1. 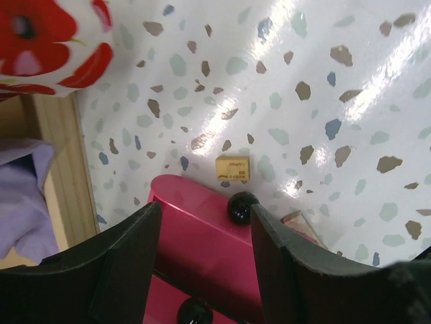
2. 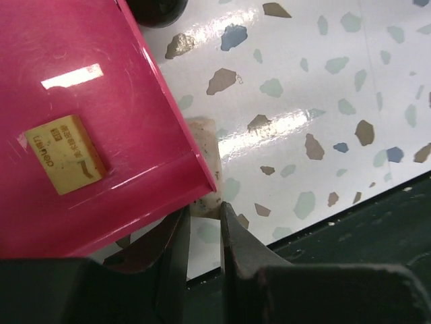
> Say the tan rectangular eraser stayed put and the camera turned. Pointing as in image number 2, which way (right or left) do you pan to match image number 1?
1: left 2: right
1
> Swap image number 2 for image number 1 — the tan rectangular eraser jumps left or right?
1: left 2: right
2
